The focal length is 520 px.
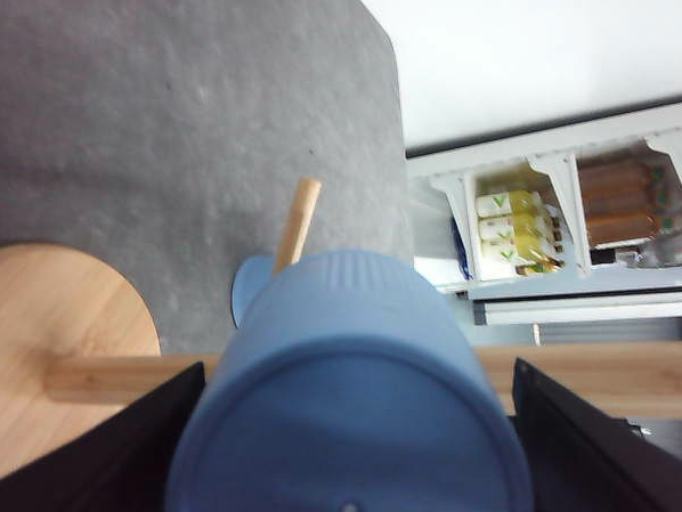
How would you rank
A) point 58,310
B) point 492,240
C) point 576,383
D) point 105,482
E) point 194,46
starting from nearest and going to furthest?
point 105,482, point 576,383, point 58,310, point 194,46, point 492,240

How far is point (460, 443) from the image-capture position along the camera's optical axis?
8.5 centimetres

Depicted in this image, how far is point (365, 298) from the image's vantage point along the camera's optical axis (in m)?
0.102

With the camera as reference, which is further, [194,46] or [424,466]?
[194,46]

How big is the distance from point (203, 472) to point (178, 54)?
40.6 cm

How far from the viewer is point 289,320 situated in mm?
95

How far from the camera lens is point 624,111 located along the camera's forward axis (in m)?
1.460

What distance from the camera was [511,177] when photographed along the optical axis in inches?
65.65

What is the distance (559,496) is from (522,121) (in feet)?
5.017

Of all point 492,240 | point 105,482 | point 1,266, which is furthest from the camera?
point 492,240

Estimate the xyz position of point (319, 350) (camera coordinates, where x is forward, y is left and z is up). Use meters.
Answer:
(0.084, 0.003, -0.015)

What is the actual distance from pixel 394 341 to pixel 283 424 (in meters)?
0.022

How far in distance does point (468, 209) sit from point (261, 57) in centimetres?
121.2

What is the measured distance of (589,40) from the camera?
103.4 cm

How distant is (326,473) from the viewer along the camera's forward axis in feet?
0.281

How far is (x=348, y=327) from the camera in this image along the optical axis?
0.283 feet

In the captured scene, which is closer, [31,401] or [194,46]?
[31,401]

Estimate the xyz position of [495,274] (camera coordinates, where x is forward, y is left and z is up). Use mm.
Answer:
(1776, -535, -63)

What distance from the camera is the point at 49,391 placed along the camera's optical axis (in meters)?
0.278

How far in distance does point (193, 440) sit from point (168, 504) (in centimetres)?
1.2

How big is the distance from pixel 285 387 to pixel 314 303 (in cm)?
2.0

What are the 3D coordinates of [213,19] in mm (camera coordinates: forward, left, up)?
(471, 114, 212)

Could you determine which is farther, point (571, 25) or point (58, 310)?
point (571, 25)
